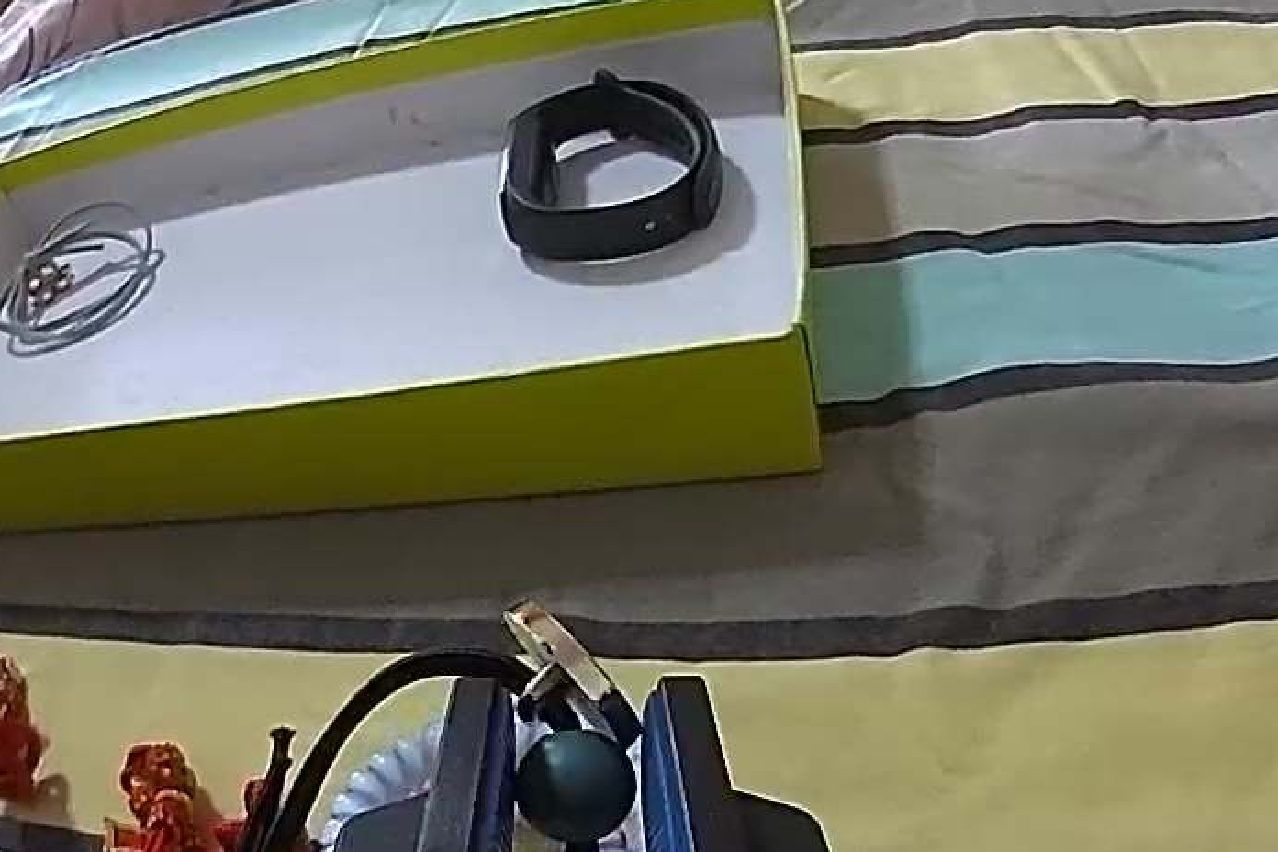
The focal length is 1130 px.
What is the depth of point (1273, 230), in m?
0.214
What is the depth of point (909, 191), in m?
0.259
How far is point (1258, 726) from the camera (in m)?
0.145
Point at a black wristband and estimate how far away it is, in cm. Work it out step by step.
Position in the image: (650, 114)
Edges: (507, 166), (722, 166)
Apparent size = 722 - 507 = 215 px
Real size: about 5.3 cm
Distance from the camera = focal length * real size / apparent size = 1130 * 5.3 / 215 = 27.9 cm
